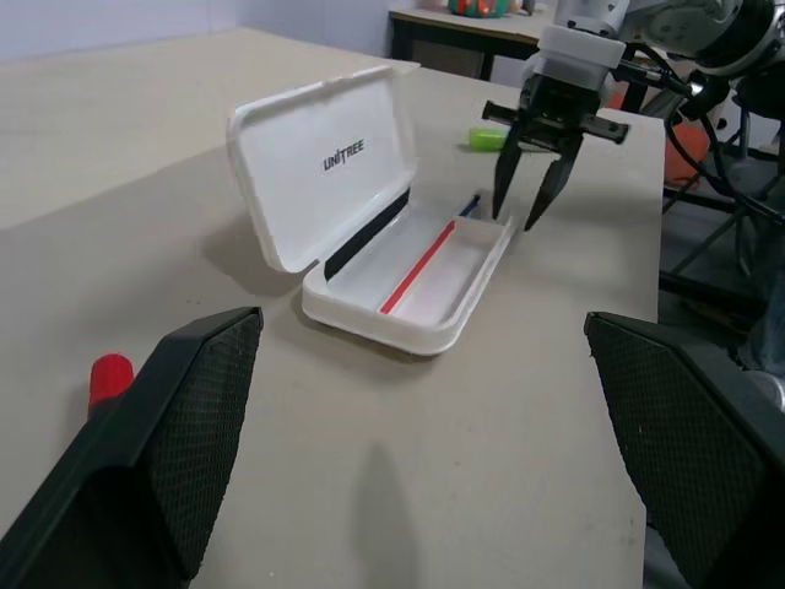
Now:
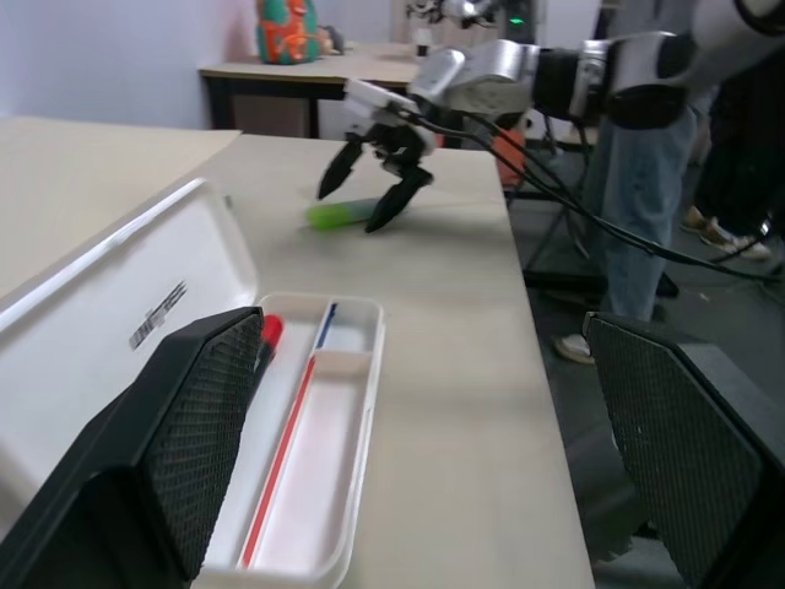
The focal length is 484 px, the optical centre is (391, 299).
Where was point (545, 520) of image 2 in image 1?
hidden
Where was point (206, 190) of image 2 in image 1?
[391, 75]
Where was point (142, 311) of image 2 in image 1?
[334, 146]
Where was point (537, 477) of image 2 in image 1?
hidden
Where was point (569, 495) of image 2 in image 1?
hidden
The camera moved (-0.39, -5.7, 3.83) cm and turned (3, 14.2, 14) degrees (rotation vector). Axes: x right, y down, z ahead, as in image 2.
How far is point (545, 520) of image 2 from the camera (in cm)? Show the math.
Match in image 1: hidden, so can't triangulate
Estimated depth ≈ 22.7 cm
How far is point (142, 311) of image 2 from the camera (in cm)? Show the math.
Match in image 1: (334, 146)
Lens distortion: small
With the camera's turn undone = (334, 146) rotated by (-3, -14.2, -14) degrees = (174, 198)
Shift in y = 198 − 311 = -113 px
Pixels from centre = 198 − 299 = -101 px
Depth = (focal length × move down − pixels from centre × move ahead) ÷ shift = (484 × (-5.7) − (-101) × 3.83) ÷ (-113) = (-2758.8 − (-386.83)) ÷ (-113) = -2371.97 ÷ (-113) = 21.0 cm
